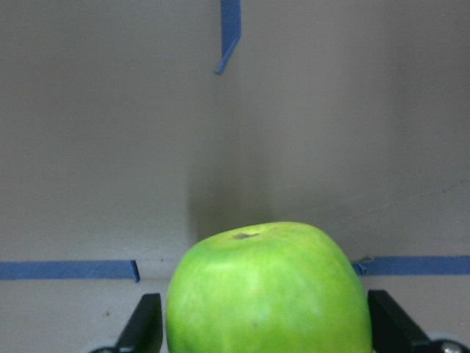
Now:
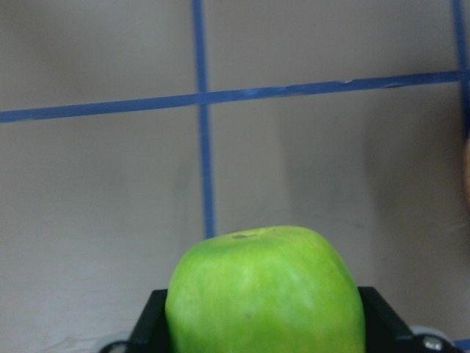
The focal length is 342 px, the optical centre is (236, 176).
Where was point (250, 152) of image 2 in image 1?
out of view
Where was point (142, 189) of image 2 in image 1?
out of view
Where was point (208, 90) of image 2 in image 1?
out of view
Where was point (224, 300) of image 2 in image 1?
moved
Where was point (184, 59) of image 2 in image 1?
out of view
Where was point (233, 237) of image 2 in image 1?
moved
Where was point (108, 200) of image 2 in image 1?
out of view
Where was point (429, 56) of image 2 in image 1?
out of view
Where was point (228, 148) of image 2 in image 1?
out of view
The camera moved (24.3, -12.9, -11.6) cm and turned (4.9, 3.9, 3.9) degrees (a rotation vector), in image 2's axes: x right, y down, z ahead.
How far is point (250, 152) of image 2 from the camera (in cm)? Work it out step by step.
In image 1: out of view, so can't triangulate
Estimated depth ≈ 30.1 cm
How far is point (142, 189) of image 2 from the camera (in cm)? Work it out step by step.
In image 1: out of view, so can't triangulate
Estimated depth ≈ 29.8 cm
